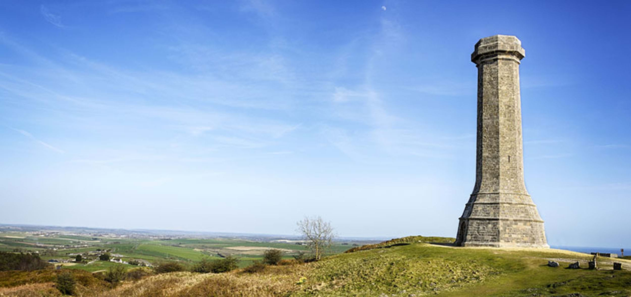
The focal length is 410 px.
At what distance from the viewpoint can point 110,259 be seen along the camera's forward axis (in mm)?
76375

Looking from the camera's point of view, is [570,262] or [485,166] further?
[485,166]

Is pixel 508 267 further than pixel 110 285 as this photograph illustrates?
No

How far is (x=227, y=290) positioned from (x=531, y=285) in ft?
57.1

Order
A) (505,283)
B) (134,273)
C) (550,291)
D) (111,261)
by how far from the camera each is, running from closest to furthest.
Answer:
(550,291) → (505,283) → (134,273) → (111,261)

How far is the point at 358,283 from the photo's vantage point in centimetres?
2548

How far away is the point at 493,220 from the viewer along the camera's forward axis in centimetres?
3312

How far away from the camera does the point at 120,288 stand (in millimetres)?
31078

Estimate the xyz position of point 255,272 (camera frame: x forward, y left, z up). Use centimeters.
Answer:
(3388, 493, -1018)

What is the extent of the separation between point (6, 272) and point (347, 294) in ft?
112

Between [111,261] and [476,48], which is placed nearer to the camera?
[476,48]

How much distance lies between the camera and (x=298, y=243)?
137ft

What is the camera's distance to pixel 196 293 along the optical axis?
85.0 ft

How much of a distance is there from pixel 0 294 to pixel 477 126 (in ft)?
125

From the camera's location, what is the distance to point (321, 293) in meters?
24.4

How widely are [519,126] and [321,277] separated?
2160cm

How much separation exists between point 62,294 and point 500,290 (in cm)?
2931

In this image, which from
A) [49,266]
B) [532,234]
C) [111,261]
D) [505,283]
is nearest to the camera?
[505,283]

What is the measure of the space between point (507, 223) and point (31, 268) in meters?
55.0

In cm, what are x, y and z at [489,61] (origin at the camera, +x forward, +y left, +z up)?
(3672, -1544, 774)

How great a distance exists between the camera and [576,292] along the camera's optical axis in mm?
16672

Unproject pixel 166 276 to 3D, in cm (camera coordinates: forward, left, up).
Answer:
(3459, 1244, -1073)

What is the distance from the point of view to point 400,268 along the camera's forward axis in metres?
27.4
